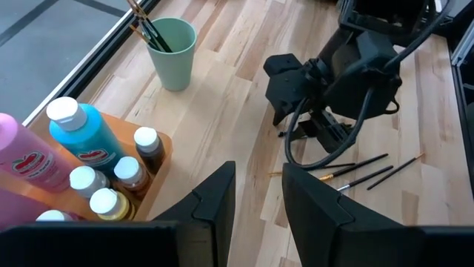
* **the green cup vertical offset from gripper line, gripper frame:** up: 3 centimeters
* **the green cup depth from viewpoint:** 38 centimeters
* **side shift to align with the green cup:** left: 11 centimeters
